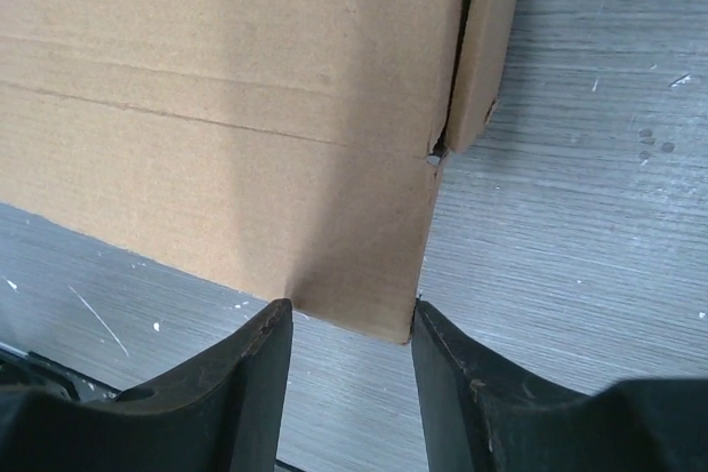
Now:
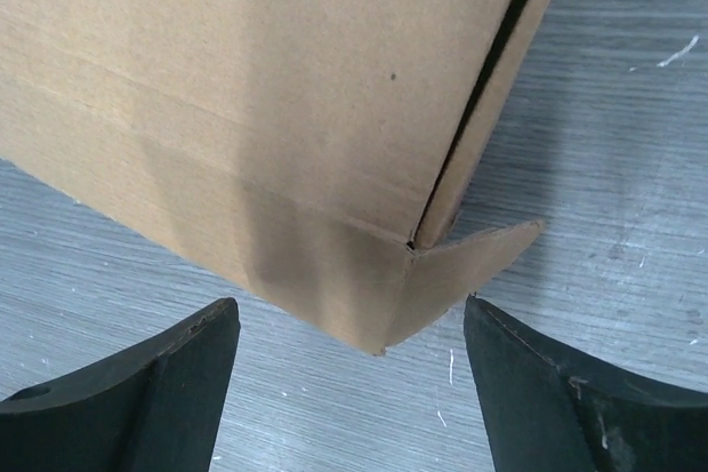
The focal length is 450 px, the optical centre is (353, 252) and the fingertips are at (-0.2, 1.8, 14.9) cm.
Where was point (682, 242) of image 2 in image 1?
[634, 60]
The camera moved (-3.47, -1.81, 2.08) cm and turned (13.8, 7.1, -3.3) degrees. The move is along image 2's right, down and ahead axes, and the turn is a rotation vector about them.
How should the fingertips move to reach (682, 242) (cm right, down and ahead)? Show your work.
Same point in image 1: (634, 60)
Lens distortion: small
With the camera's turn undone = (634, 60) rotated by (-13.8, -7.1, 3.3) degrees = (554, 199)
Shift in x = 554 - 682 = -128 px
Pixels from centre = 554 - 353 = 201 px
Depth = (focal length × move right - pixels from centre × move ahead) / shift = (450 × (-3.47) - 201 × 2.08) / (-128) = (-1561.5 - 418.08) / (-128) = -1979.58 / (-128) = 15.5 cm
Right of the camera ≈ 11.5 cm
Down from the camera ≈ -0.3 cm
From the fingertips = (right, down, depth) - fingertips = (11.5, -0.3, 15.5) - (-0.2, 1.8, 14.9) = (11.7, -2.1, 0.6) cm
Would closing now pinch that exact spot? no
